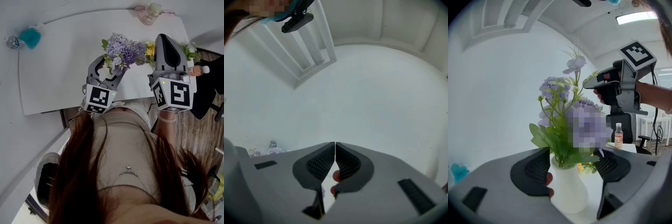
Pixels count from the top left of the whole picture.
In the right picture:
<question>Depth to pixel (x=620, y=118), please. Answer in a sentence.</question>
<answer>The depth is 78.1 cm.</answer>
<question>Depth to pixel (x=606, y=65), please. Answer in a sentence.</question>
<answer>The depth is 185.1 cm.</answer>
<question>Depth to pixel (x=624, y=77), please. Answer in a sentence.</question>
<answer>The depth is 7.8 cm.</answer>
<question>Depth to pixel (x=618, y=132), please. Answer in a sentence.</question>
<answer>The depth is 36.2 cm.</answer>
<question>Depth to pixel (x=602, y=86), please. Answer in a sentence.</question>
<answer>The depth is 13.9 cm.</answer>
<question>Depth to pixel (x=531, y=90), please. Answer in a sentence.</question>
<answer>The depth is 49.4 cm.</answer>
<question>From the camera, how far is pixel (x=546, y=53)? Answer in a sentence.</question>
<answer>I'd say 59.9 cm.</answer>
